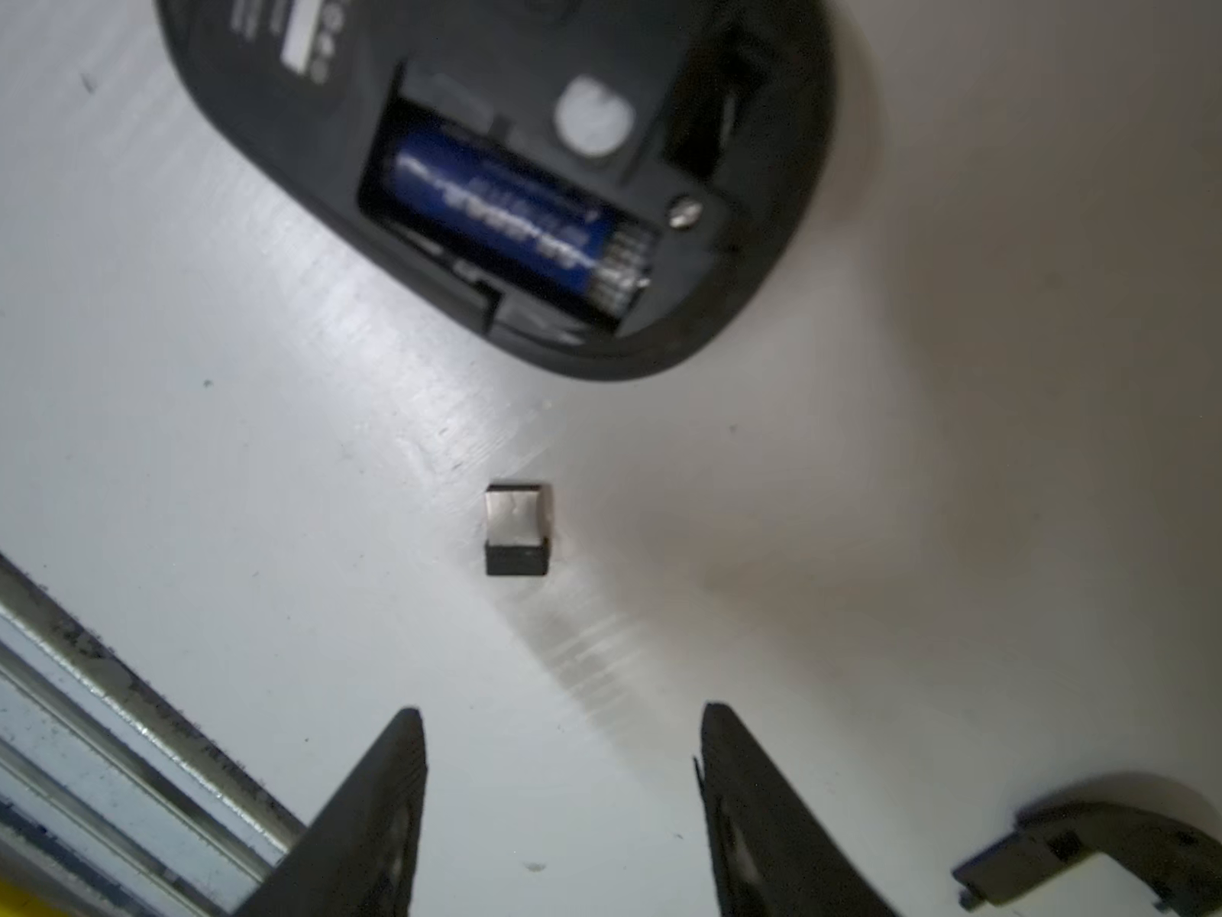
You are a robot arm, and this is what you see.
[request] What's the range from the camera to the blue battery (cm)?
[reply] 8 cm.
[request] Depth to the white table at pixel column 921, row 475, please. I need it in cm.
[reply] 11 cm.
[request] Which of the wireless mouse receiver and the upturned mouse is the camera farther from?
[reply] The wireless mouse receiver.
